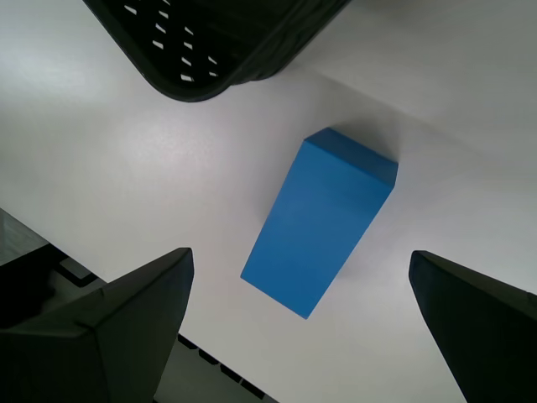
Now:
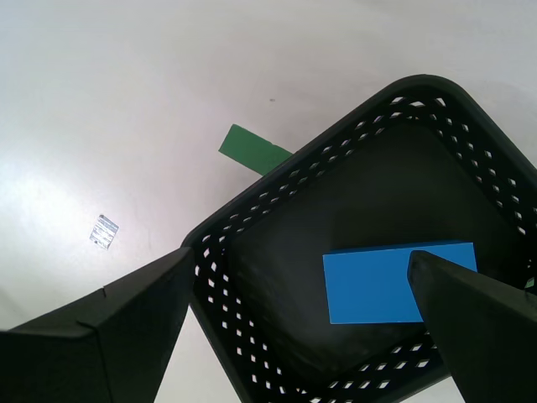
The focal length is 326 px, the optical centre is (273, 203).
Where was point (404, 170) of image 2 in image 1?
out of view
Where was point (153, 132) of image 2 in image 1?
out of view
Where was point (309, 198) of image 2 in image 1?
out of view
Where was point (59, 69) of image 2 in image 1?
out of view
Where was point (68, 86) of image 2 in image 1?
out of view
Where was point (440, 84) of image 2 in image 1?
out of view
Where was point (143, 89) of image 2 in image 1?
out of view
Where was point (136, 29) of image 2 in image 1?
out of view
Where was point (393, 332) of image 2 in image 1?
out of view
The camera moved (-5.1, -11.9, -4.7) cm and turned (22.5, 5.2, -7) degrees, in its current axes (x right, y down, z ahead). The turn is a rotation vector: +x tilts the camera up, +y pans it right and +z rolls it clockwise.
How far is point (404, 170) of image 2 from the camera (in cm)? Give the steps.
In image 1: out of view, so can't triangulate
Depth by eye ≈ 21.9 cm
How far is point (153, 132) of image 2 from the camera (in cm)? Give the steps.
In image 1: out of view, so can't triangulate
Depth by eye ≈ 27.3 cm
